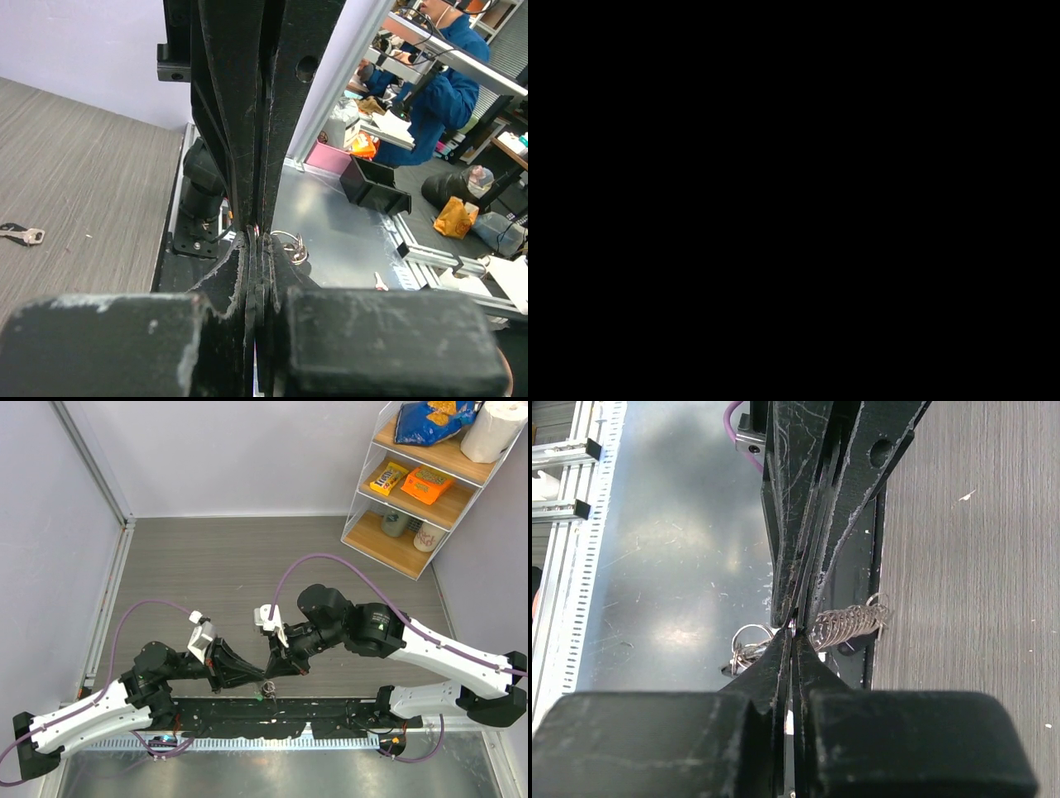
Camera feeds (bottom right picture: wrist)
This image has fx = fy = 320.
camera depth of the point at <818, 566>: 5.0 inches
depth at the point at <717, 712>: 1.3 inches
lens-to-point at <555, 534> distance: 23.5 inches
the point at <818, 566> → the point at <795, 463> length: 1.5 inches
distance camera to the point at <606, 454>: 23.2 inches
farther of the point at <795, 463> and the point at <698, 460>: The point at <698, 460>
distance from camera to the point at <1031, 488>: 15.1 inches
line length the point at <698, 460> to the point at <1031, 488>: 18.7 inches
